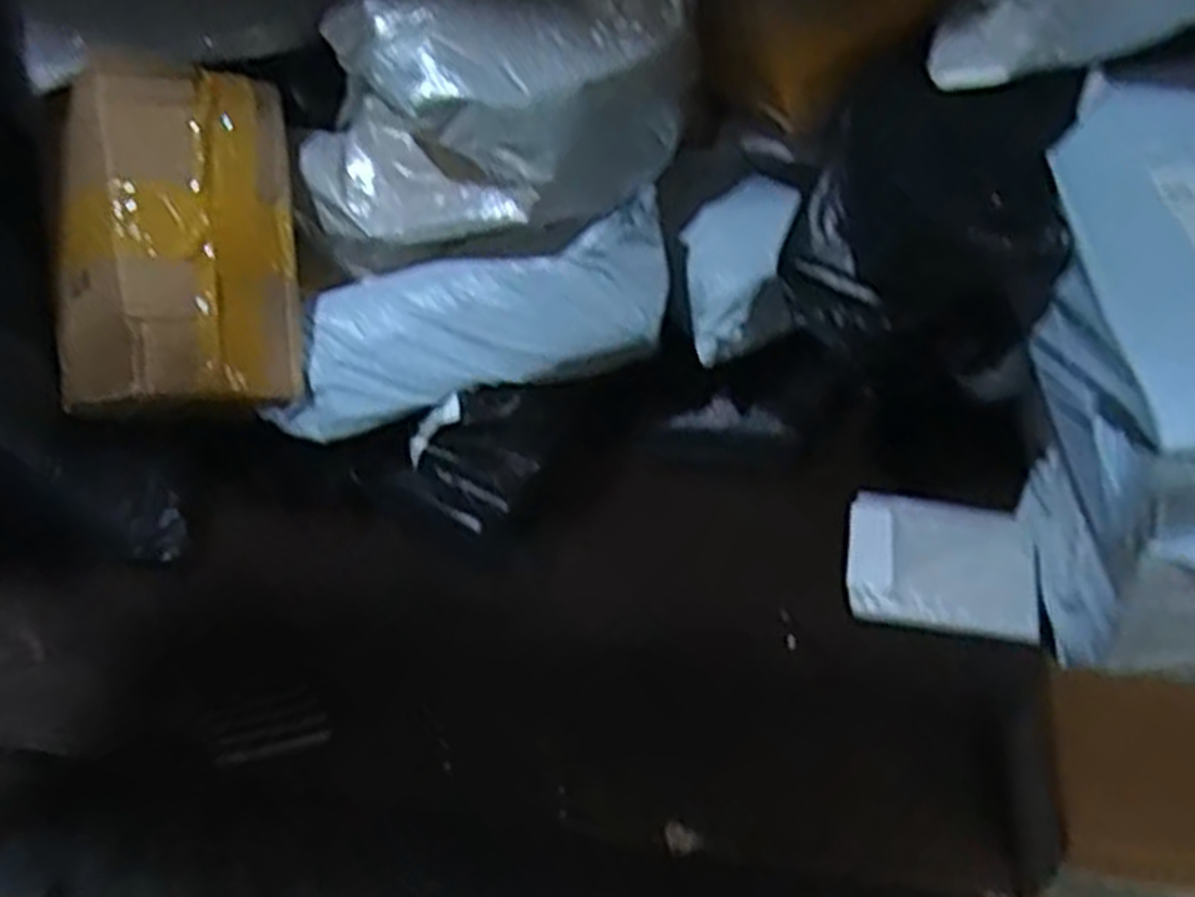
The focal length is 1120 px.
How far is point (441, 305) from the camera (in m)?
0.759
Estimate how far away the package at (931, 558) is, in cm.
83.0
